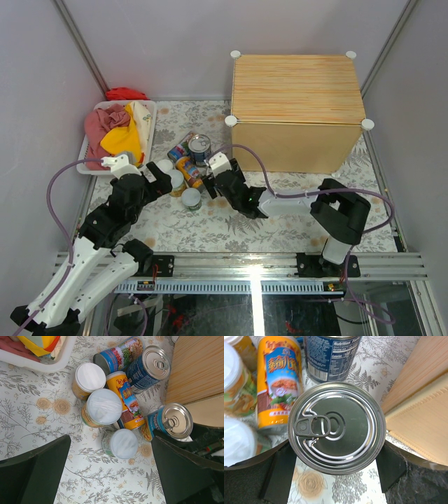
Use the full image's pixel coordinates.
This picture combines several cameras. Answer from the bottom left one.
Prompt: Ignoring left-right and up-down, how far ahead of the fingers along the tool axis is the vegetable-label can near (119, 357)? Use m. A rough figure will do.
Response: 0.25

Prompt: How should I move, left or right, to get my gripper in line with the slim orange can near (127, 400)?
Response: right

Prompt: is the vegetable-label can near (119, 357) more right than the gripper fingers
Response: yes

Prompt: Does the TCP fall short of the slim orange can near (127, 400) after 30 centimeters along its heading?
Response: no

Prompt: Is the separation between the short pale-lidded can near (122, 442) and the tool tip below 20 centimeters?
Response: yes

